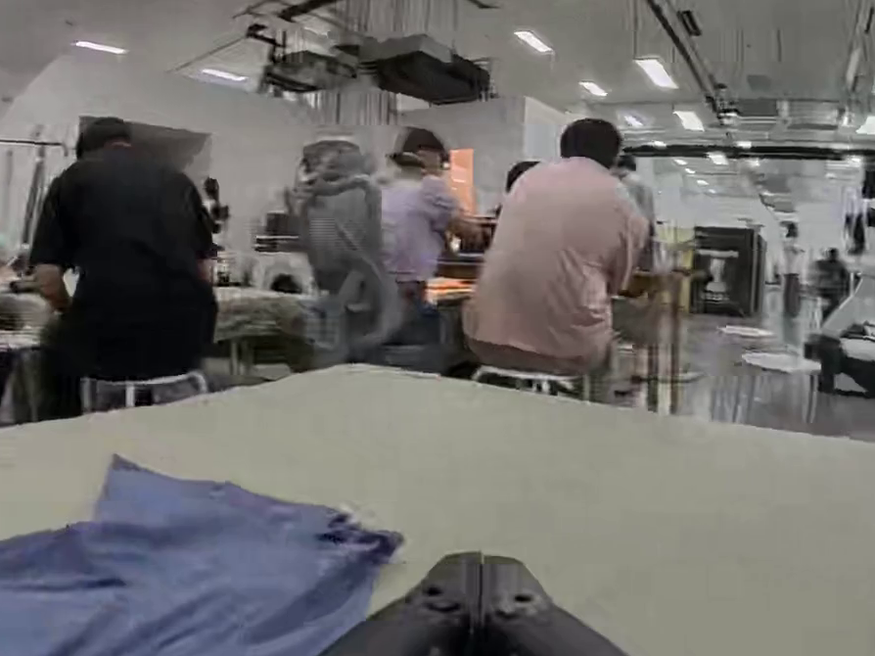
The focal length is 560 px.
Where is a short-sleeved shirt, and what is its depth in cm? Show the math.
Location: (416, 206)
Endpoints: (420, 177), (420, 282)
Apparent size = 282 − 177 = 105 px
Actual size ≈ 39.1 cm
Depth = focal length × actual size ÷ apparent size = 560 × 39.1 ÷ 105 = 208.5 cm
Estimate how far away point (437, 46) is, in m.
6.476
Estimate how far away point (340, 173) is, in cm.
170.7
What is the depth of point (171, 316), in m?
1.296
